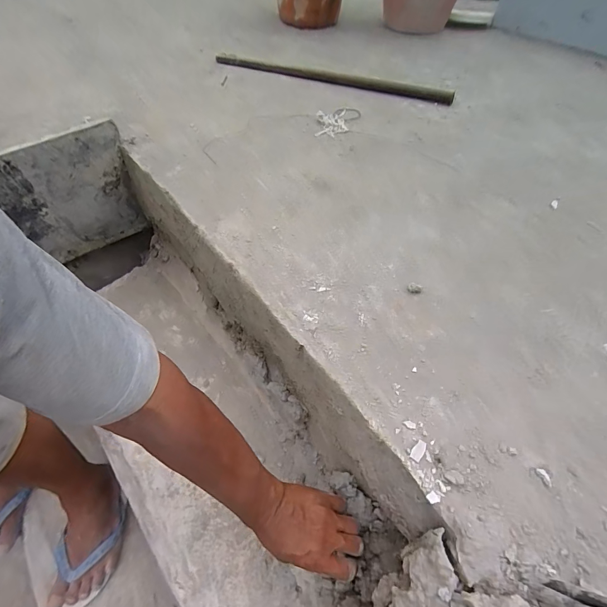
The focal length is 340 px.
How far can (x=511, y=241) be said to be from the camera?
0.503 meters

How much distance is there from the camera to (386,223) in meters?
0.529

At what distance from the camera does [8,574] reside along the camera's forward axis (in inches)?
32.05

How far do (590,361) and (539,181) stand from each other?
36.4 cm

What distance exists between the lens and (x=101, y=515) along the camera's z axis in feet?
2.091

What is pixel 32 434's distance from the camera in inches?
20.73

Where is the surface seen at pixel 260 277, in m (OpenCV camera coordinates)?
(-0.056, -0.034, 0.451)

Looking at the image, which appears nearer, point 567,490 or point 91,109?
point 567,490

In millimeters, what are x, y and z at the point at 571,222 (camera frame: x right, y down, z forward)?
(420, -127, 536)

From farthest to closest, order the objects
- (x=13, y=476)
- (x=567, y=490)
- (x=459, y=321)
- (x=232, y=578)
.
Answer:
(x=13, y=476), (x=232, y=578), (x=459, y=321), (x=567, y=490)

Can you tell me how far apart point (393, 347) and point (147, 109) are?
2.514 ft

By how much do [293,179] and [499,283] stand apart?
1.190ft

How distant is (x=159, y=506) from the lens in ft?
1.668

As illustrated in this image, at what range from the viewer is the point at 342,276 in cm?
45.8

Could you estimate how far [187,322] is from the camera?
27.36 inches

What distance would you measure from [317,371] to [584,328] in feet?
1.091

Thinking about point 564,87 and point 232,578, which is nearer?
point 232,578

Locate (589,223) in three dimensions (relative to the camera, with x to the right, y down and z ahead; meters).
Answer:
(0.450, -0.126, 0.537)

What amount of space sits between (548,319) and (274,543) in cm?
42.0

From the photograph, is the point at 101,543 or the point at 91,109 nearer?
the point at 101,543

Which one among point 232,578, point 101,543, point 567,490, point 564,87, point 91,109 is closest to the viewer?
point 567,490

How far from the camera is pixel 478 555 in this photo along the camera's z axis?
0.897 feet

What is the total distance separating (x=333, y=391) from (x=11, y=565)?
1.021 m
